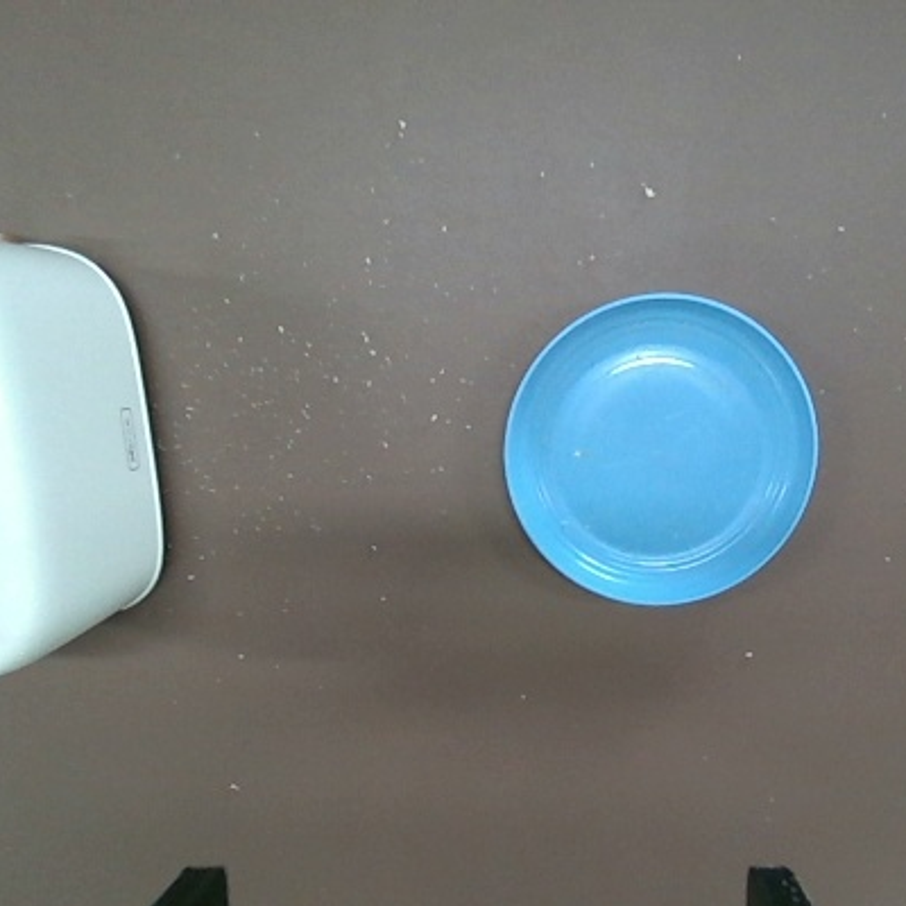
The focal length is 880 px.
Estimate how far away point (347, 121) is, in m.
0.53
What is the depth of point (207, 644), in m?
0.61
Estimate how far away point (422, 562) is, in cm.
59.5
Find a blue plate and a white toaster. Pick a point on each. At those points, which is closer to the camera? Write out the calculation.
Blue plate: at (662, 447), depth ≈ 57.1 cm
White toaster: at (12, 329), depth ≈ 42.2 cm
Depths: 42.2 < 57.1
Answer: white toaster
